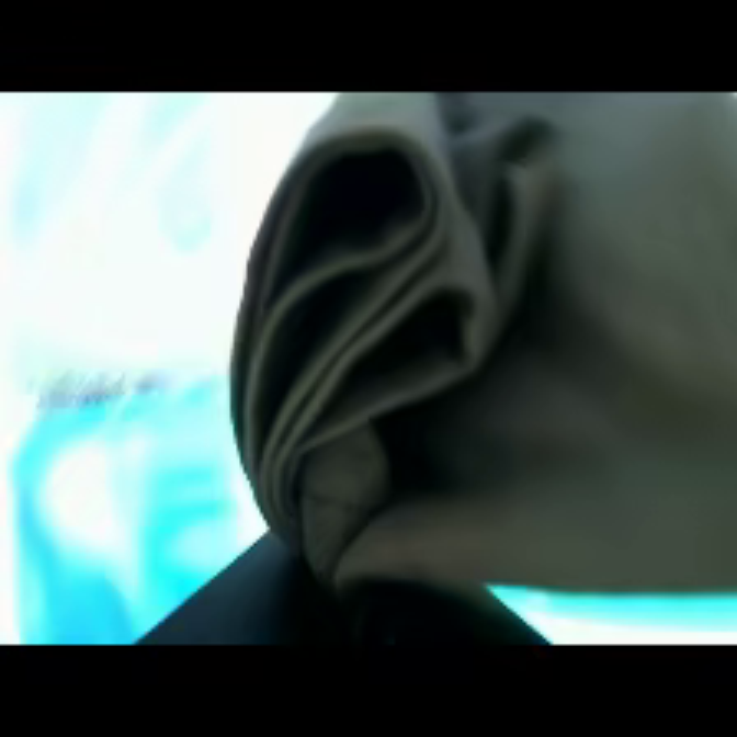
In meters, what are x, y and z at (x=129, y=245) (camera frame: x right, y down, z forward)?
(-0.141, -0.122, 0.560)

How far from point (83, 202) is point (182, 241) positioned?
9.1cm

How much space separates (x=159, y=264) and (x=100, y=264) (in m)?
0.050

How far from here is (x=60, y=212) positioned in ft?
1.895

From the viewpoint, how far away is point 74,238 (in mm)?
575

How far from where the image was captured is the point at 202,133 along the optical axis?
54.1cm

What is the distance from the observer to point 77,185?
1.881 feet

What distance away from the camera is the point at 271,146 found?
520 millimetres

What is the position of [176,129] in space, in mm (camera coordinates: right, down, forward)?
(-104, -203, 548)

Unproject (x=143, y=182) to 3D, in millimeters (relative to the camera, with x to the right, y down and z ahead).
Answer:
(-130, -167, 556)

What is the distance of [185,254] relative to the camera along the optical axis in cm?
54.5

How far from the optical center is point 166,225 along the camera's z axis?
55.1cm

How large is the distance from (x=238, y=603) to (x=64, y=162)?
546 millimetres

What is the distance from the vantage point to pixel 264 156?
1.715ft

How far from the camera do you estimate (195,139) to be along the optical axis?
1.780 ft

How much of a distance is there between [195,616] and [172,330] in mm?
458
